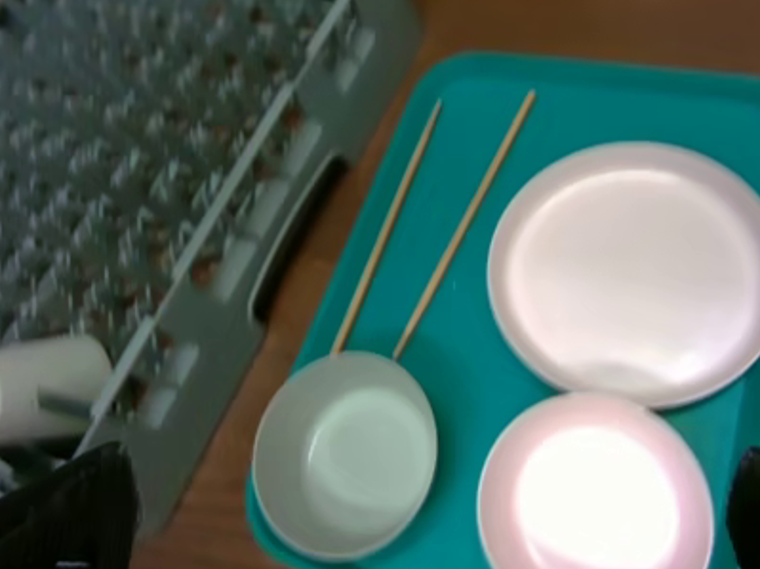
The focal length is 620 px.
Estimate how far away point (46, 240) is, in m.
0.563
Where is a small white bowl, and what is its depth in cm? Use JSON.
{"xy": [345, 442], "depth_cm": 41.5}
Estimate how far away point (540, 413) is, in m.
0.350
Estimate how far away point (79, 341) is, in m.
0.457
